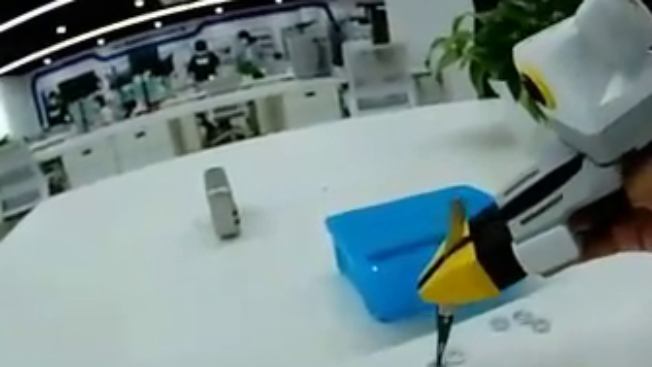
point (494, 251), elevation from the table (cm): 10
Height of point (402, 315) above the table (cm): 0
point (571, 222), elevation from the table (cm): 12
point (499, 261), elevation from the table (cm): 10
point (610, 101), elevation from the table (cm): 18
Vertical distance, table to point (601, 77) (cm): 19
